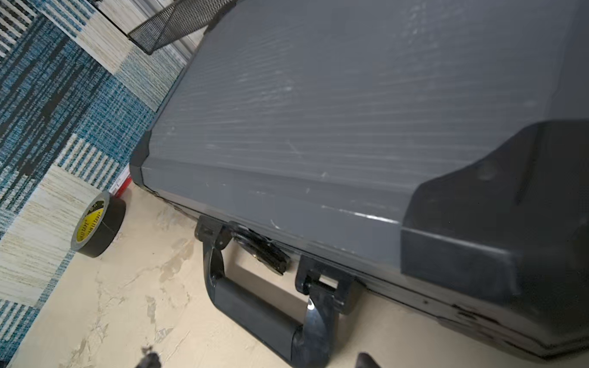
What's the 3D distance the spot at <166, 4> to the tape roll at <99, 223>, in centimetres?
44.9 cm.
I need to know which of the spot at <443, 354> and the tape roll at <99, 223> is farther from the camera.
The tape roll at <99, 223>.
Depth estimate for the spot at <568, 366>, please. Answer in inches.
5.4 in.
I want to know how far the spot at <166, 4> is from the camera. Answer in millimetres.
605 mm.
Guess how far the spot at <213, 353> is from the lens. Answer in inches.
9.1 in.
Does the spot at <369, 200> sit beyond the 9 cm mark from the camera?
Yes.
